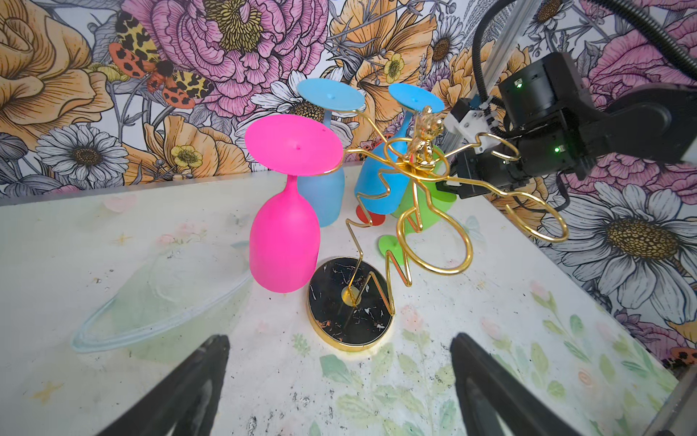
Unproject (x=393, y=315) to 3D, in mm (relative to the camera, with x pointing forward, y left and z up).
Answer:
(420, -92, -170)

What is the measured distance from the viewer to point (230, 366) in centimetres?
34.5

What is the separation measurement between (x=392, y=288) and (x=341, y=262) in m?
0.113

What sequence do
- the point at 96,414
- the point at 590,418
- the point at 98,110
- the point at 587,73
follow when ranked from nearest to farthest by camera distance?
the point at 96,414 < the point at 590,418 < the point at 98,110 < the point at 587,73

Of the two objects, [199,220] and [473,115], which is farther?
[199,220]

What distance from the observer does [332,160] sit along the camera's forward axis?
187 millimetres

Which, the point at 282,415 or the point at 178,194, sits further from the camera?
the point at 178,194

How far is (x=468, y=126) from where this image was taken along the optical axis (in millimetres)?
387

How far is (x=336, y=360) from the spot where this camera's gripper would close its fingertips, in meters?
0.325

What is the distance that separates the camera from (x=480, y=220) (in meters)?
0.676

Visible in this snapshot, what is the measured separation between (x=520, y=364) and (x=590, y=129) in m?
0.376

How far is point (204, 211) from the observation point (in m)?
0.517

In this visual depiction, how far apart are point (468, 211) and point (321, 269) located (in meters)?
0.476

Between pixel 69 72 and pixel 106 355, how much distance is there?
16.36 inches

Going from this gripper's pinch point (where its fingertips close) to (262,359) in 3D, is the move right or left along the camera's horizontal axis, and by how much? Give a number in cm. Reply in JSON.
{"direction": "left", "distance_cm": 11.2}

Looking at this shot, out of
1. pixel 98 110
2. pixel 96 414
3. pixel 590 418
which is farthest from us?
pixel 98 110

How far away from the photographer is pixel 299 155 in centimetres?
18.5

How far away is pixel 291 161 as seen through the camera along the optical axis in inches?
6.99

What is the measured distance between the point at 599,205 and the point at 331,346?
2.290 ft

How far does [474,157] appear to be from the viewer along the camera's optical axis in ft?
1.206

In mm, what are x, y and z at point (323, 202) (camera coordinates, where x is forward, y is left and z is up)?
(328, 22, 9)

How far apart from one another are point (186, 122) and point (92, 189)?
0.241m

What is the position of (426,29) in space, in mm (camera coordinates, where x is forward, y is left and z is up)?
(595, -212, 410)

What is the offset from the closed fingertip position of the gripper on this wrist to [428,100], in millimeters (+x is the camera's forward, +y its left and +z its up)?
(216, -114, 181)

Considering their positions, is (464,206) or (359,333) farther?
(464,206)

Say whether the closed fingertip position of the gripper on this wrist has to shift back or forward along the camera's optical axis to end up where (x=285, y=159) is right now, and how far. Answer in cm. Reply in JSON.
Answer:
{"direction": "forward", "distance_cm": 8.3}

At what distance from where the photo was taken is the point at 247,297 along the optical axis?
412mm
